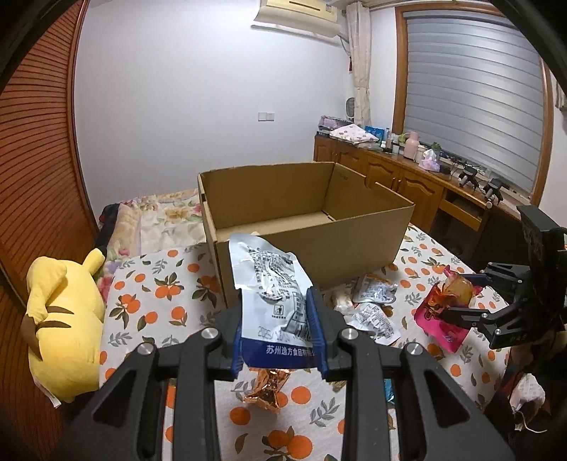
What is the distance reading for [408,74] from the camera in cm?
134.1

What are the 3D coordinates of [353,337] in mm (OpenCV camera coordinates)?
(27, 39, 73)

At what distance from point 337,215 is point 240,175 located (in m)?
0.227

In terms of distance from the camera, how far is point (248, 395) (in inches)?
6.32

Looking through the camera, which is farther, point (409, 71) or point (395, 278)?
point (409, 71)

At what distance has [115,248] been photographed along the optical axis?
2.007ft

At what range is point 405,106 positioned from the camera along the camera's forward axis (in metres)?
1.528

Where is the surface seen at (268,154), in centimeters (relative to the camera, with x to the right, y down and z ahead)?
(-14.1, -83.2, 212.0)

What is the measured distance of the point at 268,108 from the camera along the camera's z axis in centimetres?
185.3

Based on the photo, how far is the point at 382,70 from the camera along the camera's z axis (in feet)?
4.968

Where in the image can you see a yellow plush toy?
[60, 326]

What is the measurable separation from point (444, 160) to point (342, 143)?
3.110 ft

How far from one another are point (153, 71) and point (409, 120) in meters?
2.319

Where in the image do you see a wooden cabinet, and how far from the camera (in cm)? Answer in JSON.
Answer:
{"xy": [403, 179], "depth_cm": 136.6}

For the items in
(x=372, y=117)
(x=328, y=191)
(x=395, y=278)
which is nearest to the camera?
(x=395, y=278)

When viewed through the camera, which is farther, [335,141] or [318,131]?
[318,131]

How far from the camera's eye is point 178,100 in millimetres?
1469

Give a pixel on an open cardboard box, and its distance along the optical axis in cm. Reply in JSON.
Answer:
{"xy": [312, 245], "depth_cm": 23.8}

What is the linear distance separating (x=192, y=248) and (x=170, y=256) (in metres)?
0.045

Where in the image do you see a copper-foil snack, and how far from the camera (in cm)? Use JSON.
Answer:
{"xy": [268, 390], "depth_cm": 16.5}

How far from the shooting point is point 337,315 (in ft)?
0.300
